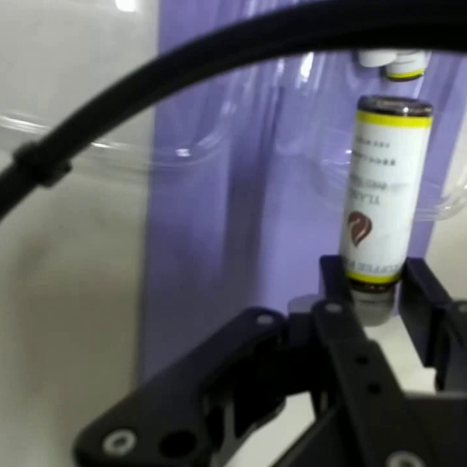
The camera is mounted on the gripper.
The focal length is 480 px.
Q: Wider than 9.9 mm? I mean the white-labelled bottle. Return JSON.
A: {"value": true}
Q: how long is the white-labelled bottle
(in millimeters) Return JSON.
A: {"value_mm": 78}
